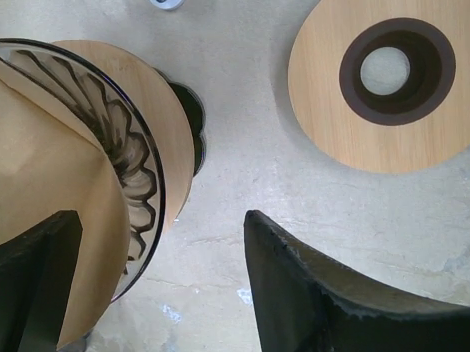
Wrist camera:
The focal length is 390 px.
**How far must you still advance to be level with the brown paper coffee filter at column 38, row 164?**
about 14 millimeters

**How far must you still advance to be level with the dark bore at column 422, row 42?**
about 112 millimeters

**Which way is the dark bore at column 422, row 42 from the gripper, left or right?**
right

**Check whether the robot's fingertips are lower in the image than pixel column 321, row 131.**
yes

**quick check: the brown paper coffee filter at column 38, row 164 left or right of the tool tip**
left

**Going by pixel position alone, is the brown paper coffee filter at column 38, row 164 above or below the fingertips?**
above

